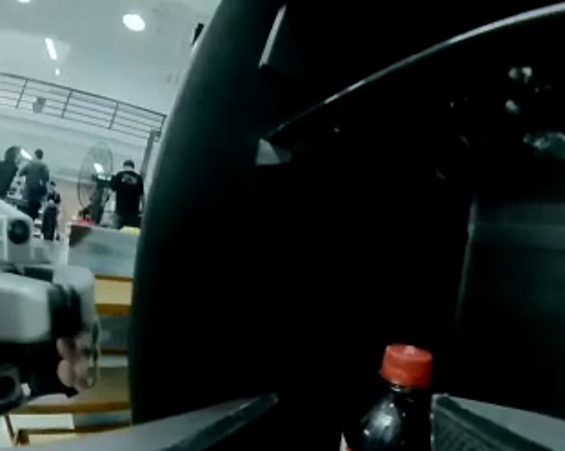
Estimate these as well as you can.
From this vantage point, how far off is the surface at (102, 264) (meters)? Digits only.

0.755

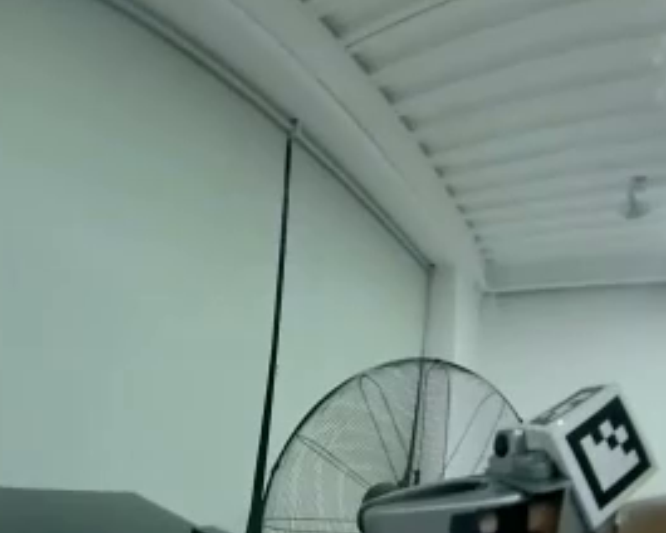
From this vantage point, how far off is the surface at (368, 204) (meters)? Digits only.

2.399

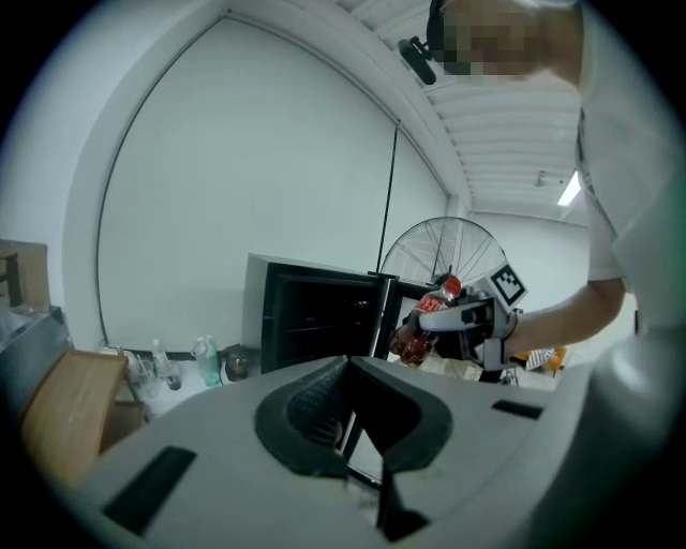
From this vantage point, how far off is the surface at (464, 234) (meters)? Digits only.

0.768

